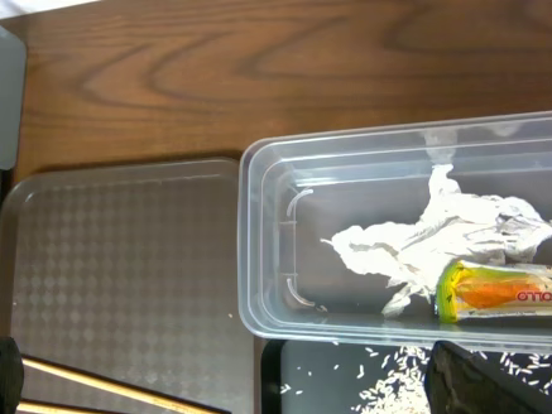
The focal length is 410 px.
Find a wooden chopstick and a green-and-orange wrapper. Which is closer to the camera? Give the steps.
Wooden chopstick: at (86, 379), depth ≈ 40.7 cm
Green-and-orange wrapper: at (484, 290), depth ≈ 28.6 cm
Comparison: 28.6 < 40.7
Closer to the camera: green-and-orange wrapper
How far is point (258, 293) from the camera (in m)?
0.270
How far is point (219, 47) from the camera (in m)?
0.417
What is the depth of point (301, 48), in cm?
39.0
